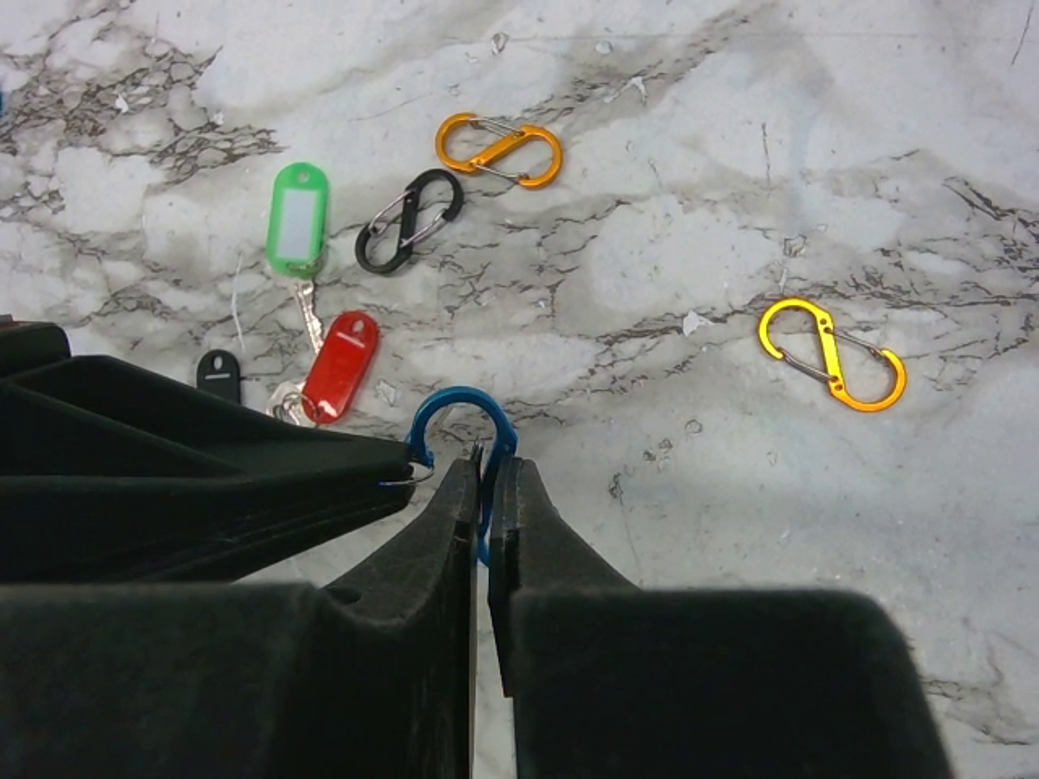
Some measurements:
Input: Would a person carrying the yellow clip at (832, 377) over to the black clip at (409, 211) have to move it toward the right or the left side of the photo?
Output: Left.
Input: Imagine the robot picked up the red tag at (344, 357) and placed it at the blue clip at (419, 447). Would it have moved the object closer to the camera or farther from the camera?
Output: Closer.
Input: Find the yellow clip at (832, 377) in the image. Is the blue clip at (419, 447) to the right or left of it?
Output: Left.
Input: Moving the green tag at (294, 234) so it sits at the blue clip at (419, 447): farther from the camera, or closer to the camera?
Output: Closer.
